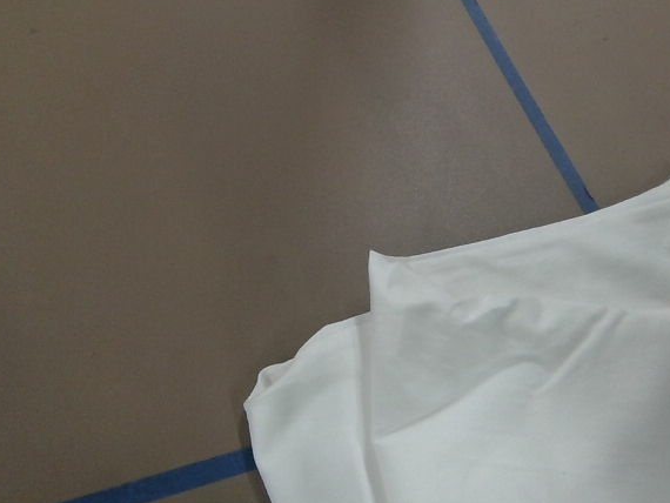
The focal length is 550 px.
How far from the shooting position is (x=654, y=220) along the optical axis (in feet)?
0.955

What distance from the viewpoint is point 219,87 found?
33.2 cm

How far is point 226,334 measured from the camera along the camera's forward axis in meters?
0.261

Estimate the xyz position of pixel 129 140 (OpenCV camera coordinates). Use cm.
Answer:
(-11.6, -6.3, 31.4)

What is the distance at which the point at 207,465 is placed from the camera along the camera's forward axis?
23.4cm

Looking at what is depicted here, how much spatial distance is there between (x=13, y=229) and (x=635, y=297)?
318mm

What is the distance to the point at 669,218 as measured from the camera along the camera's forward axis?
0.291 meters

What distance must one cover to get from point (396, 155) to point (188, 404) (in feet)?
0.566

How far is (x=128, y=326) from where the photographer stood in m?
0.263

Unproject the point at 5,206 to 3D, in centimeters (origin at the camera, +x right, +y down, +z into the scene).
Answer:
(-17.4, -2.4, 29.3)

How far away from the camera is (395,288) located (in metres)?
0.271

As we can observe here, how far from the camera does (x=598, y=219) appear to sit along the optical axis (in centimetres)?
29.2

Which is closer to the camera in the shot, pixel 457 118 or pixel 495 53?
pixel 457 118

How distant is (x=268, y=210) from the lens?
294 mm

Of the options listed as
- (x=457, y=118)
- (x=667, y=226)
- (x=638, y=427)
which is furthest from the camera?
(x=457, y=118)

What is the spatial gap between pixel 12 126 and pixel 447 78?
257 mm

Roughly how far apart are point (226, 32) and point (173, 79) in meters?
0.049

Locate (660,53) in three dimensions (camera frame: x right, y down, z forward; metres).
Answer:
(0.211, -0.129, 0.352)

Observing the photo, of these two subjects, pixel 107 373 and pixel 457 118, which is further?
pixel 457 118

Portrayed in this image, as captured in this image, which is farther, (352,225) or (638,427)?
(352,225)

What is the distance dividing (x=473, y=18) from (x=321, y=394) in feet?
0.874

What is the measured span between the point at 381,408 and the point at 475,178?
140 millimetres

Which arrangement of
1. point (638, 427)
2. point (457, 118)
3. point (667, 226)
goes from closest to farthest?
point (638, 427) → point (667, 226) → point (457, 118)
